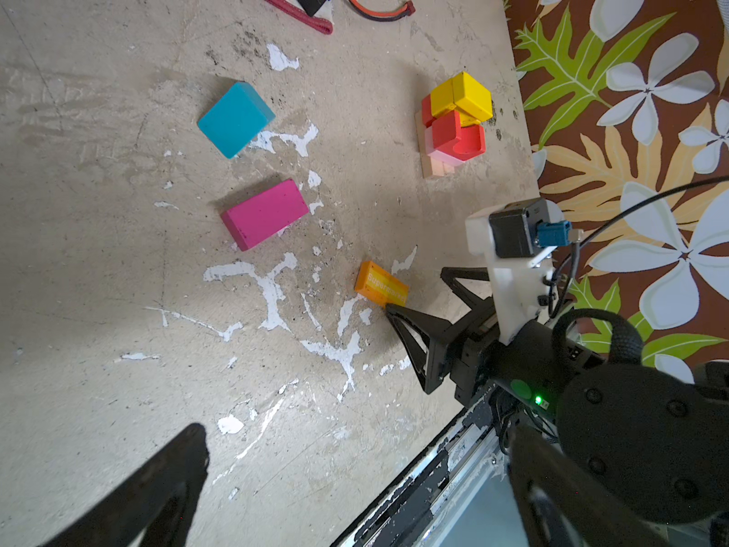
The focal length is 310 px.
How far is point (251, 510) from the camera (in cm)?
21.6
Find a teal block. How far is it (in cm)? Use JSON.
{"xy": [237, 118], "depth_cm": 21.6}
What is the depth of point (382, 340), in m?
0.309
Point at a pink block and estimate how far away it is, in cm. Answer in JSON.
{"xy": [273, 209], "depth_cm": 23.0}
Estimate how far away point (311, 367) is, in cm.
25.6
